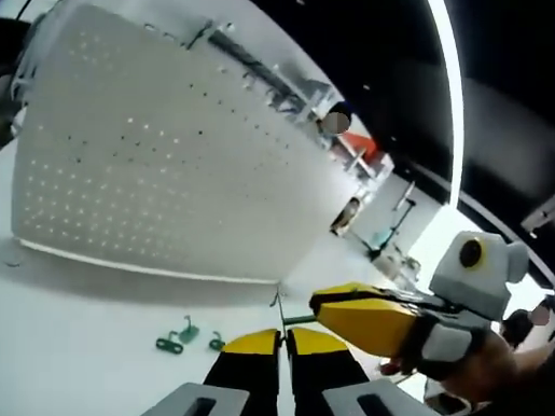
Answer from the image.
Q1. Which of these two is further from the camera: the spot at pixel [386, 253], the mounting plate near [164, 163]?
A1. The spot at pixel [386, 253].

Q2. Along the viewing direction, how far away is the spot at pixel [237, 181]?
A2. 39.7 cm.

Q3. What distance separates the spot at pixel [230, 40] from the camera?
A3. 177.1 cm.

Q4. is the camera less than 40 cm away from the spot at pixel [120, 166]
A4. Yes.

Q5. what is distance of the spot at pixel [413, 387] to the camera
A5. 46.9 cm.

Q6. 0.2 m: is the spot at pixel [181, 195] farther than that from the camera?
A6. Yes.

